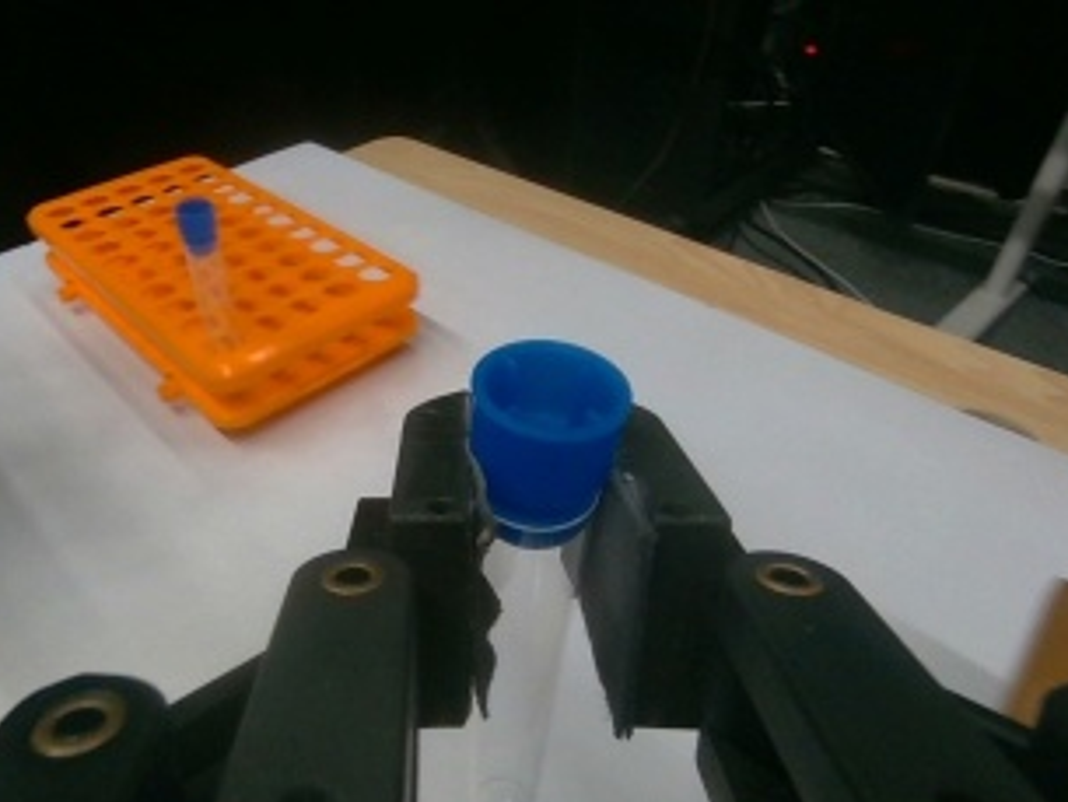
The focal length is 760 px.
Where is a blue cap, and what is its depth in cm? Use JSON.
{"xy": [551, 393], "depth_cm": 8.9}
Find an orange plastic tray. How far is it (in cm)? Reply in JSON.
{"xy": [320, 288], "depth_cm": 38.4}
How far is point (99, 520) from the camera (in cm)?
33.4
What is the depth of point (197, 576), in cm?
30.9
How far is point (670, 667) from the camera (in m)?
0.08
